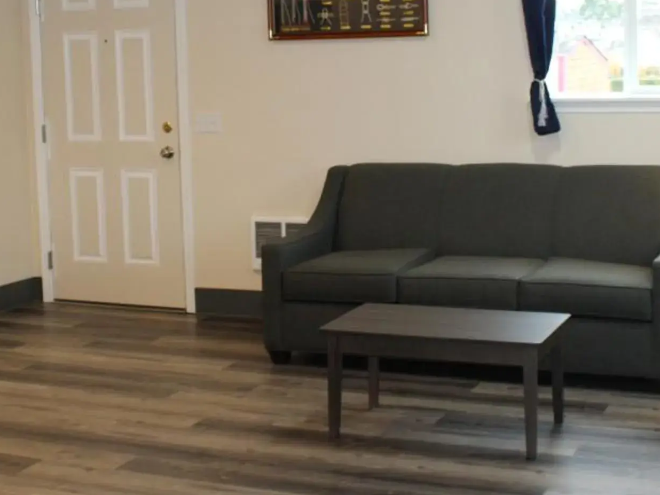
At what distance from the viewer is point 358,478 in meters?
4.66

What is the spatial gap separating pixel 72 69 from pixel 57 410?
8.61 ft

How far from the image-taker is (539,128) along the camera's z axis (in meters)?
6.41

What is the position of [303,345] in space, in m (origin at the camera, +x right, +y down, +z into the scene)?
(-0.13, 0.46, 6.15)

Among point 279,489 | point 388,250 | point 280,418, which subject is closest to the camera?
point 279,489

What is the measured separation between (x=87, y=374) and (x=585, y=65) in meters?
2.84

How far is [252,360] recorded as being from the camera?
6.36 meters

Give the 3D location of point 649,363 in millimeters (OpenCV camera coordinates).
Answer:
(1333, 480, 5559)

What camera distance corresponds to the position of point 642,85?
6.35 m

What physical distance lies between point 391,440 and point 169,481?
2.98ft

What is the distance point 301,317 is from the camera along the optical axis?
6.14 meters

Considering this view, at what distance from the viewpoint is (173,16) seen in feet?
23.6

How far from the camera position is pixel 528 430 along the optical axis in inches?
189

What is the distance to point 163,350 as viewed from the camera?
6574 millimetres

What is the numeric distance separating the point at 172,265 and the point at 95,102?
105 centimetres

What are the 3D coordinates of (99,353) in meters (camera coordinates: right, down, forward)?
(-1.16, 0.53, 6.53)

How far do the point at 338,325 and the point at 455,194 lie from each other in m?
1.62

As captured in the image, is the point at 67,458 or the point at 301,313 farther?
the point at 301,313

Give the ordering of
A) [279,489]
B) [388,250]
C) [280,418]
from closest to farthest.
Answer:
1. [279,489]
2. [280,418]
3. [388,250]

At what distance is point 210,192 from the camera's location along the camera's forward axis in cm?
730

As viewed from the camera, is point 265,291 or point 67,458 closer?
point 67,458

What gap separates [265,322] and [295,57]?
158 cm
